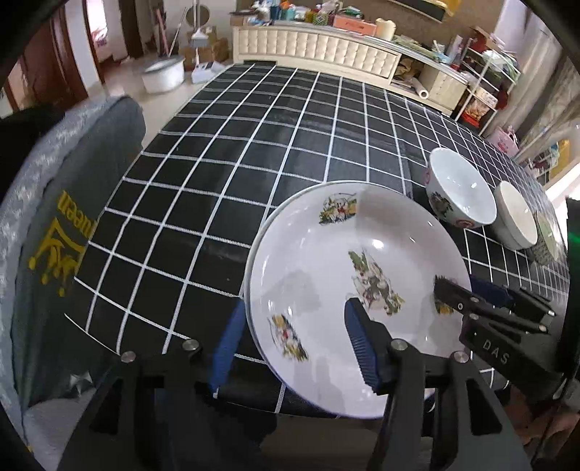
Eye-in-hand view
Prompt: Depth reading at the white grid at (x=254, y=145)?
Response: It's roughly 24.5 cm from the lens.

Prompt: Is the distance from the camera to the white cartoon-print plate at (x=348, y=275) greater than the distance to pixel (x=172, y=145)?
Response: No

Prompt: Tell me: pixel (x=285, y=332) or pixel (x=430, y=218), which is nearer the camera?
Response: Pixel (x=285, y=332) is closer to the camera.

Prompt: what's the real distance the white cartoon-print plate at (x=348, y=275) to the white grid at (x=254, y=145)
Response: Best guess: 18.6 cm.

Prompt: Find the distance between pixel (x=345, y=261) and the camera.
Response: Close to 16.8 cm.

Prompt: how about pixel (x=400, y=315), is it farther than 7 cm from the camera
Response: Yes

